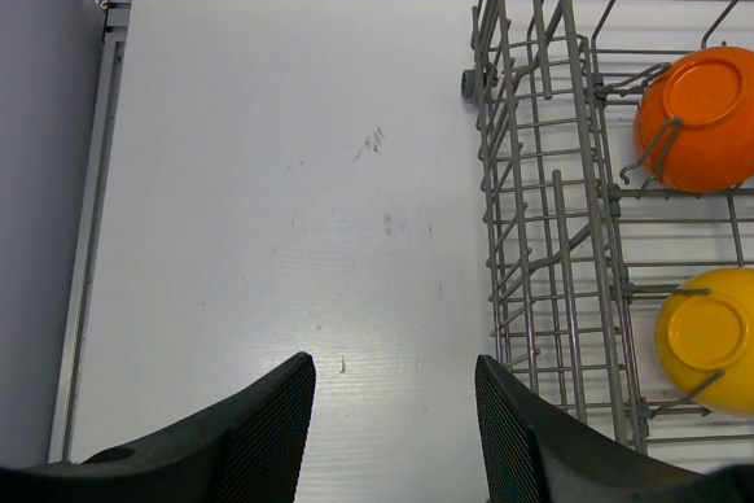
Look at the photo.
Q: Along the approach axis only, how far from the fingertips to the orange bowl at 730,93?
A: The remaining forward travel before the fingers are even with the orange bowl at 730,93 is 27.0 centimeters.
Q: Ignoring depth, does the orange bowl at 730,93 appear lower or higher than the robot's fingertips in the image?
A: In the image, the orange bowl at 730,93 appears higher than the robot's fingertips.
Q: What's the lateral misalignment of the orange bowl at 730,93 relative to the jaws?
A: The left-right offset of the orange bowl at 730,93 with respect to the end effector is 23.2 centimeters right.
